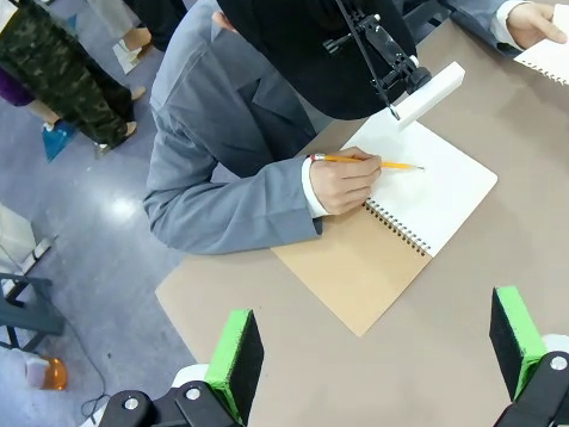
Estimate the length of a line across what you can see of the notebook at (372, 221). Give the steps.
Physical size ~ 27.8 cm
Endpoints: (314, 292), (441, 139)
Size in the image = sqrt((441 - 314)**2 + (292 - 139)**2) = 199 px
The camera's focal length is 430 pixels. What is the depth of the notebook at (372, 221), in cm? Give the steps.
Depth = focal length * physical size / size in the image = 430 * 27.8 / 199 = 60.1 cm
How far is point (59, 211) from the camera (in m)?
1.941
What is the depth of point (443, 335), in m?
0.503
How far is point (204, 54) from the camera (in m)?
0.549
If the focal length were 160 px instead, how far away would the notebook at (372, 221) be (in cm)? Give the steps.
Depth = focal length * physical size / size in the image = 160 * 27.8 / 199 = 22.4 cm
